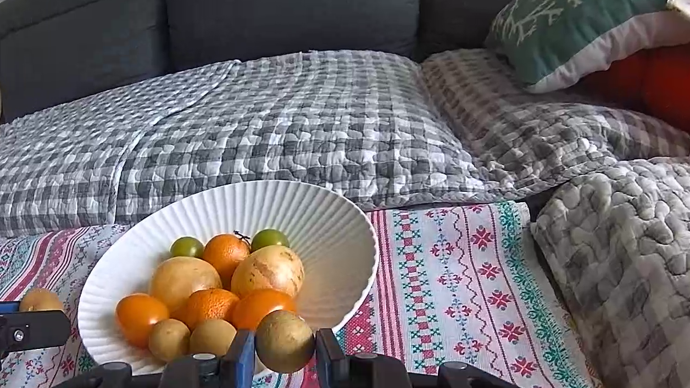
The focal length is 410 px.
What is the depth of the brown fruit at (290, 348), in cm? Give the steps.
Physical size: about 2.2 cm
Endpoints: (261, 320), (306, 364)
Size in pixels = sqrt((306 - 261)^2 + (364 - 320)^2) = 63 px
Distance from the camera = focal length * physical size / size in pixels = 410 * 2.2 / 63 = 14.3 cm
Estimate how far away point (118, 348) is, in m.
0.238
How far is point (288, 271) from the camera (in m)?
0.253
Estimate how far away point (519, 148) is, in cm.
31.9
